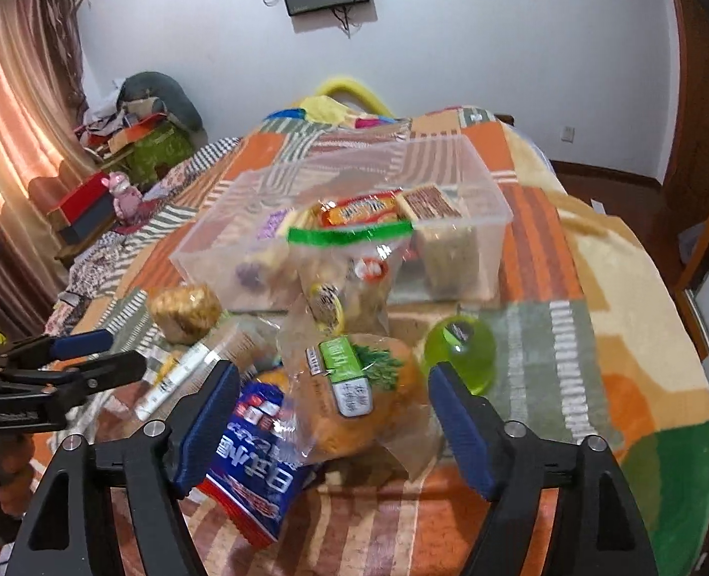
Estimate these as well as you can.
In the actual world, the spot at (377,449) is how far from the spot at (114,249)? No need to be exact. 95 cm.
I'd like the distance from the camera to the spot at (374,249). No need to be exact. 16 cm.
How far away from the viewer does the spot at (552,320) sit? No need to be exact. 18 cm.
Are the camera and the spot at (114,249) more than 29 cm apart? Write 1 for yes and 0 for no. 1
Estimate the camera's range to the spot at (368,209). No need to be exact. 28 cm.
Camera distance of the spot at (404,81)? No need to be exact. 129 cm.
